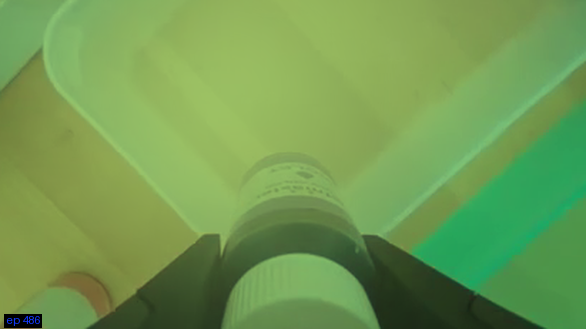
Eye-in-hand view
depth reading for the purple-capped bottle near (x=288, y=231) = 88mm.
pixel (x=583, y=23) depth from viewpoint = 211mm.
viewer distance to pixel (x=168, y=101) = 213mm.
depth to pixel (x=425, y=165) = 222mm.
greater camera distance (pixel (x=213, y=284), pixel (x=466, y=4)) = Pixel (x=466, y=4).
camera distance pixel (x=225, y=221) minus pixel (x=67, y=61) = 63mm.
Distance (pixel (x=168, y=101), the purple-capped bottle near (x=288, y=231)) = 143mm.
